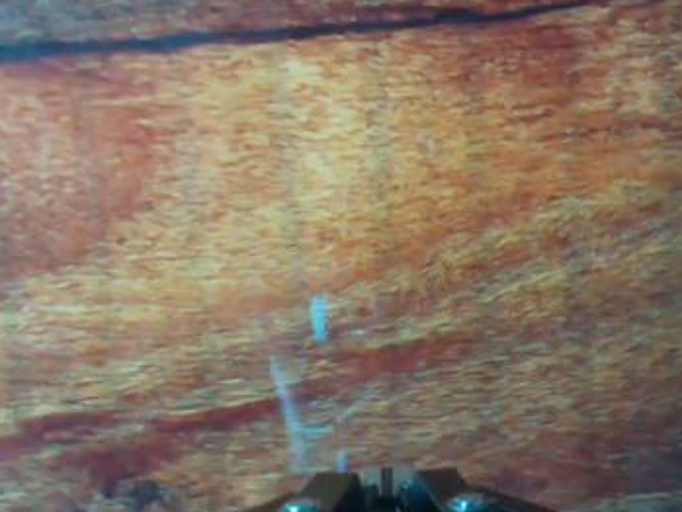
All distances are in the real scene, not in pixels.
| point column 131, row 274–point column 397, row 344 distance | 11.4 cm |
| point column 212, row 321 camera depth | 37.3 cm |
| point column 149, row 280 depth (from camera) | 37.2 cm |
| range to point column 593, row 380 | 36.6 cm |
| true distance point column 149, row 280 to point column 593, row 380 | 19.0 cm |
